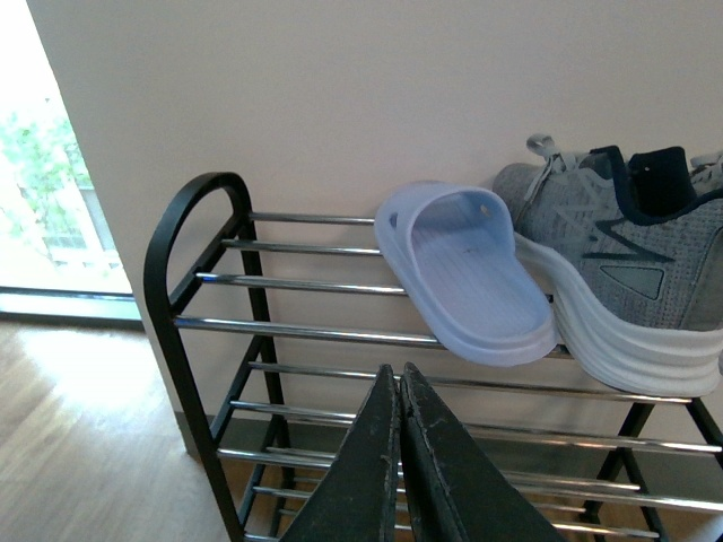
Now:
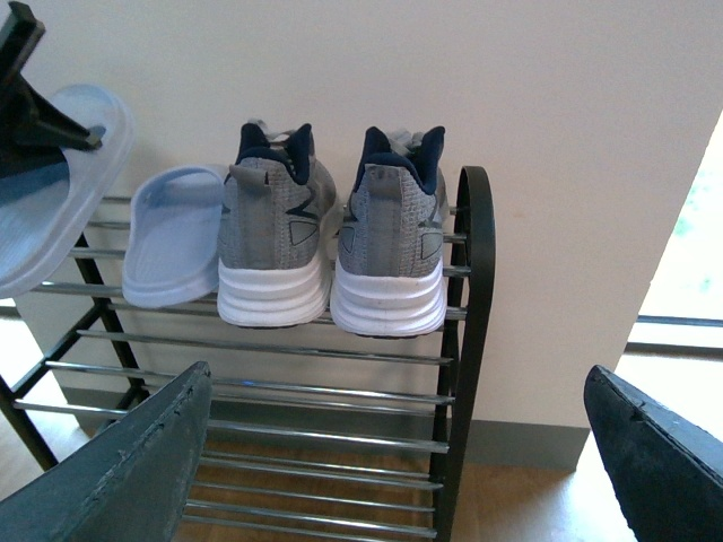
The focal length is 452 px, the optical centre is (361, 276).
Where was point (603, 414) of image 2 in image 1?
on the gripper
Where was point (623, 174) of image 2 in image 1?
hidden
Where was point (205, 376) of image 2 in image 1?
on the gripper
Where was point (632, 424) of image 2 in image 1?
on the gripper
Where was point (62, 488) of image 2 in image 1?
on the gripper
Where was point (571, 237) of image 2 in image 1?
hidden
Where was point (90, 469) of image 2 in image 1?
on the gripper
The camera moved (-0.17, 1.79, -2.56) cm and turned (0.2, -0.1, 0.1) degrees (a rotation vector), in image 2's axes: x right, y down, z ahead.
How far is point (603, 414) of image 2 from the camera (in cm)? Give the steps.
Same point in image 1: it moves with the camera, so can't triangulate
Depth by eye ~ 9.1 cm
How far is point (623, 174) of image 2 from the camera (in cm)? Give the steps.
Same point in image 1: hidden, so can't triangulate
Depth by eye ~ 48.7 cm
